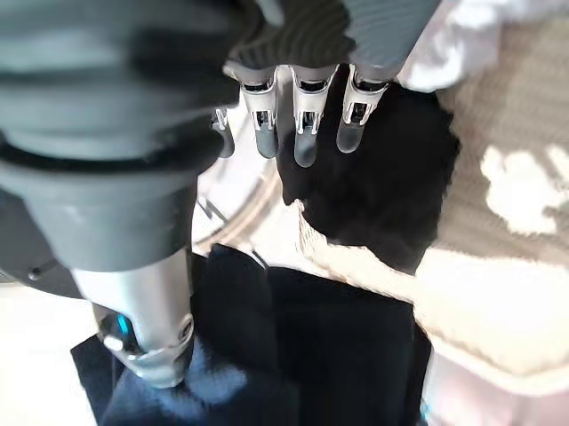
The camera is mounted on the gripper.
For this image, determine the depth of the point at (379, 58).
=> about 3.1 in
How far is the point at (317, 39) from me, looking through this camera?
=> about 2.7 in
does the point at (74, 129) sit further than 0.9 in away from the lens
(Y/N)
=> Y
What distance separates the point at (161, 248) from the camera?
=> about 2.7 in
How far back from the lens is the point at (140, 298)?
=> about 2.9 in
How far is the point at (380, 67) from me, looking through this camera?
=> about 3.4 in
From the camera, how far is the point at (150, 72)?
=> about 1.7 in
